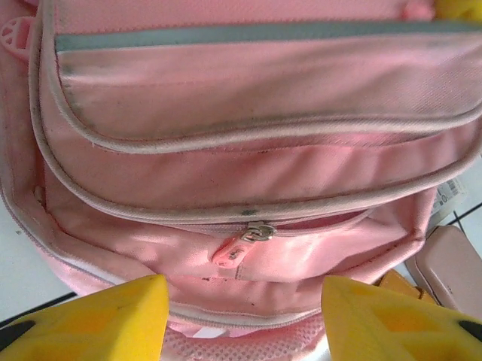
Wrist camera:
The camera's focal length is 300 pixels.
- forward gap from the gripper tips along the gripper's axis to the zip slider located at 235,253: 5.0 centimeters
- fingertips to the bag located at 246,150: 6.1 centimeters
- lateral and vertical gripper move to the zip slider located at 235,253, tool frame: left: 0.4 centimeters, down: 2.7 centimeters
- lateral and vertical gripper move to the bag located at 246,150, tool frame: right: 0.1 centimeters, up: 2.7 centimeters
